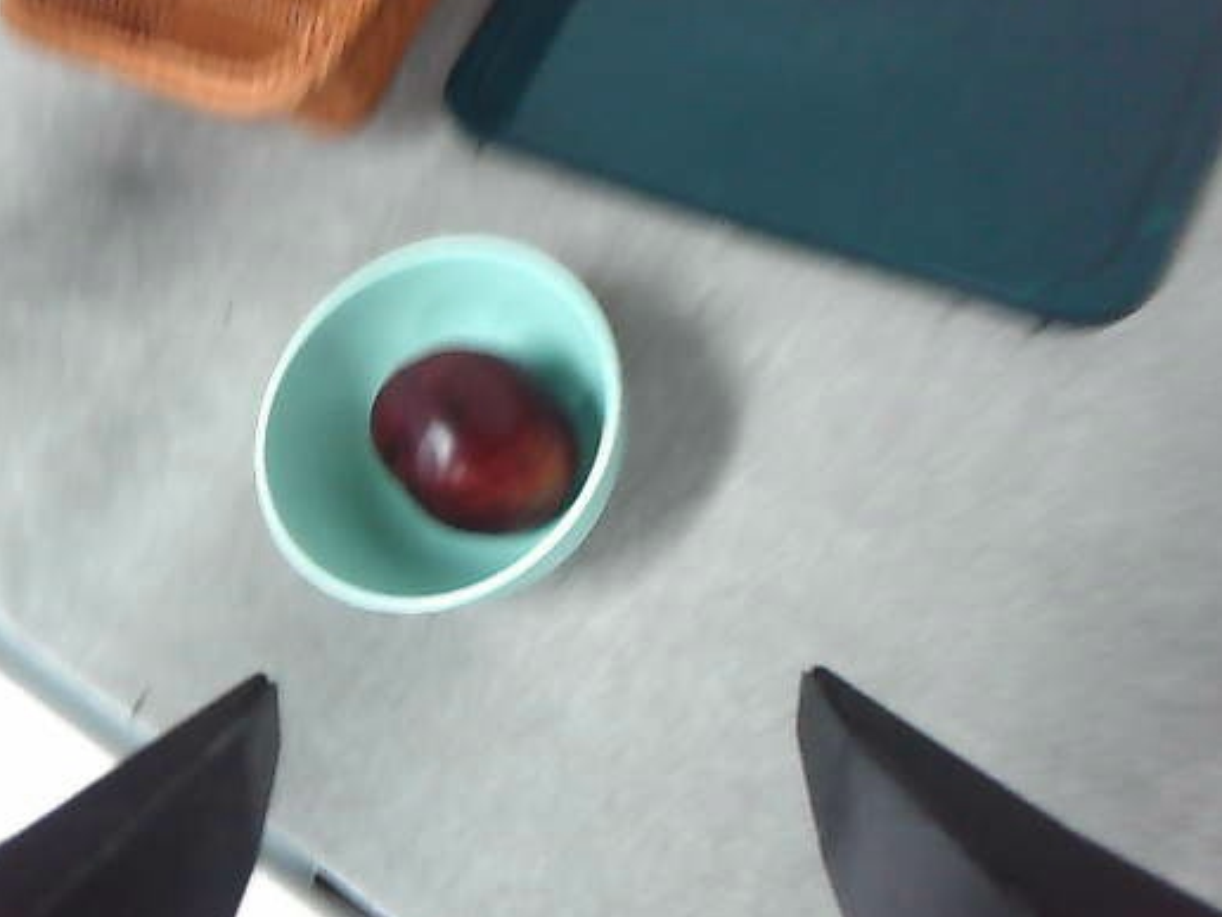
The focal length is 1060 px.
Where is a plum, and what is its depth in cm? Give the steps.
Location: (465, 430)
Edges: (417, 501), (536, 382)
Size in pixels = sqrt((536 - 417)**2 + (501 - 382)**2) = 168 px
True size ~ 5.2 cm
Distance from the camera = focal length * true size / size in pixels = 1060 * 5.2 / 168 = 32.8 cm
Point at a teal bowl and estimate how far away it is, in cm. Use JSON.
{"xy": [477, 292], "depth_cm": 35.2}
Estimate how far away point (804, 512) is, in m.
0.331
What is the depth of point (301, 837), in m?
0.351
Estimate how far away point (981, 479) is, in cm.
31.6
